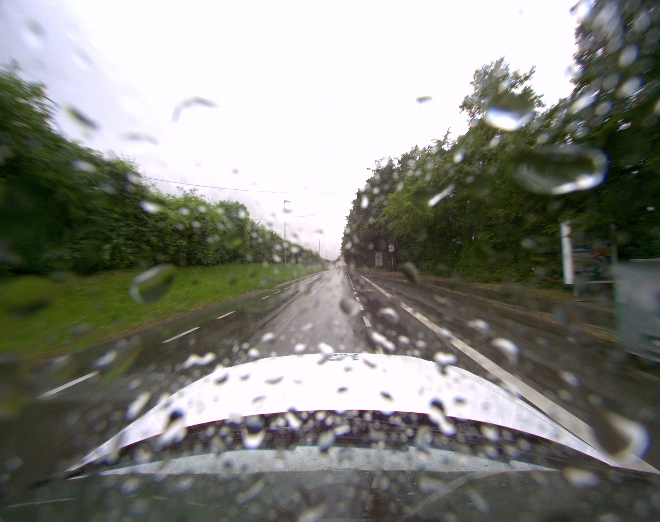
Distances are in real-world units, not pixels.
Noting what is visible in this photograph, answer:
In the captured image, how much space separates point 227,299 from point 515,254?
12.6 m

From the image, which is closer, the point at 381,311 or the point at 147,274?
the point at 381,311

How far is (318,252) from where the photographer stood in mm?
75837

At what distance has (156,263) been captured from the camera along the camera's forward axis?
10.6 metres

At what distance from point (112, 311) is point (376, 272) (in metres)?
24.8

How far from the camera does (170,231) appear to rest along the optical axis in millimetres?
10431

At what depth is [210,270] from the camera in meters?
13.0

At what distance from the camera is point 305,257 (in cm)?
5316

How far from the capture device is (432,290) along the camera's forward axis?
481 inches

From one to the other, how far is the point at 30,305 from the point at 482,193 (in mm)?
14896

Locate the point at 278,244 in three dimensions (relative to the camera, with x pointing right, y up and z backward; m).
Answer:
(-6.74, 1.78, -29.58)

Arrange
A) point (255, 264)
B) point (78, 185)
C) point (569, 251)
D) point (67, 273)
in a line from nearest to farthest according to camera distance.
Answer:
point (78, 185)
point (67, 273)
point (569, 251)
point (255, 264)

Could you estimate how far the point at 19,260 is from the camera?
5.74 m

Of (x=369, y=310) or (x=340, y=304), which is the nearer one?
(x=369, y=310)

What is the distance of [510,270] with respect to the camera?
11109 millimetres

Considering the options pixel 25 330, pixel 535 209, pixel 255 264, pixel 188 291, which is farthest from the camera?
pixel 255 264

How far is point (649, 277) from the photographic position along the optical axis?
2994 millimetres

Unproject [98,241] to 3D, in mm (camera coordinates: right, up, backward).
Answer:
(-7194, 551, -7514)

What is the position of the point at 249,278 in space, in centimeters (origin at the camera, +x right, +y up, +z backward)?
(-519, -115, -1515)

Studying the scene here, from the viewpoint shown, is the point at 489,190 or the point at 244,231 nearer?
the point at 489,190

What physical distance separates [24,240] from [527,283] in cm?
1595

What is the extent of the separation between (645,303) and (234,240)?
17.5 meters

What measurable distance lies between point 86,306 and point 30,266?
1696 mm
